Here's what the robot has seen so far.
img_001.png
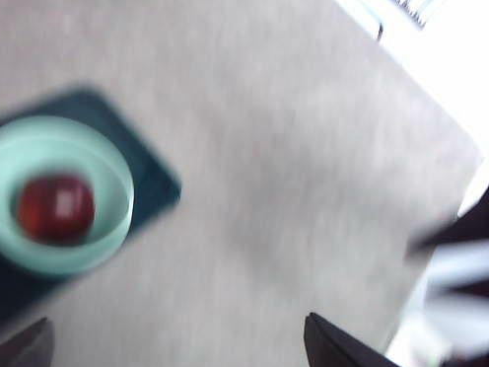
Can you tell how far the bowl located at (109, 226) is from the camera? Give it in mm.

about 378 millimetres

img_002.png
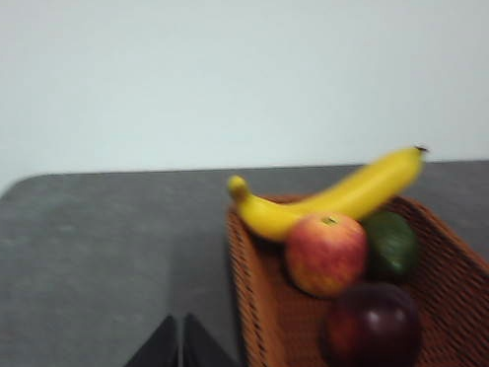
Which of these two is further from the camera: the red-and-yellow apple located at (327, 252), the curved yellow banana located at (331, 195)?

the curved yellow banana

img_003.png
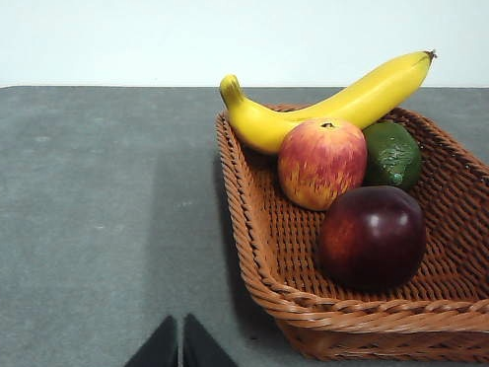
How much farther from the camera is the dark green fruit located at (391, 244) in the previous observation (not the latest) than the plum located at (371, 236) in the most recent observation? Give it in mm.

127 millimetres

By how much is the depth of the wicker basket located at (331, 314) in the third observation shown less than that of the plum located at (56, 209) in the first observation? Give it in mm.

149 millimetres

